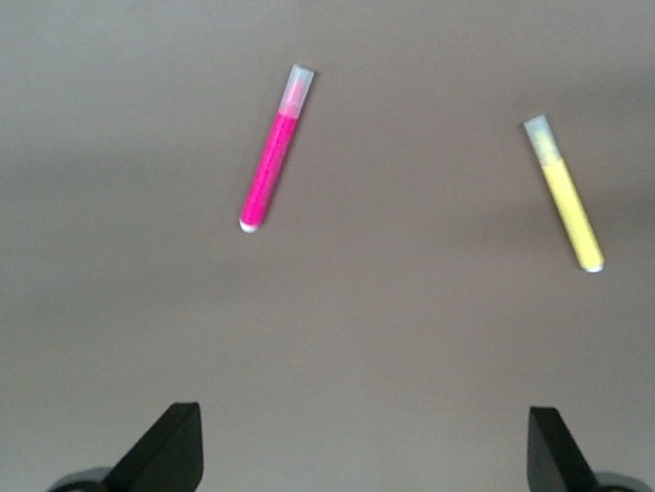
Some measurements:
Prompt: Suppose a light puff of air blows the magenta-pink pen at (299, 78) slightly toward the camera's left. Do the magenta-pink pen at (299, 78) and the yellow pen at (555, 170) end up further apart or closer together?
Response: further apart

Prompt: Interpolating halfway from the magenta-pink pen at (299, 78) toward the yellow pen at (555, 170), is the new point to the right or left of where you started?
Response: right

